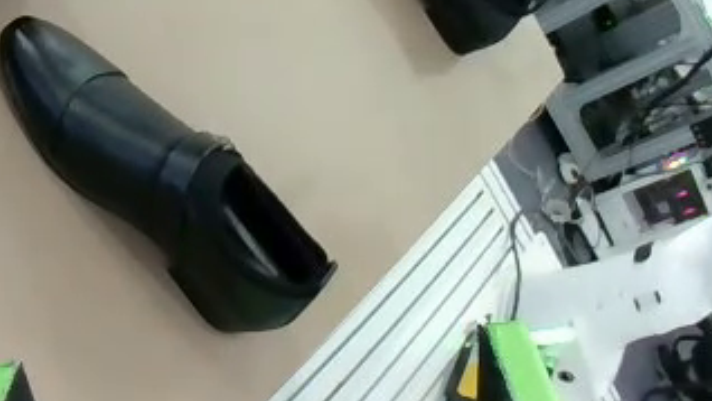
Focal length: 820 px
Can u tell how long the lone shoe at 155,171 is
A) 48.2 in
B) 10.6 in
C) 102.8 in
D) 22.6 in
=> B
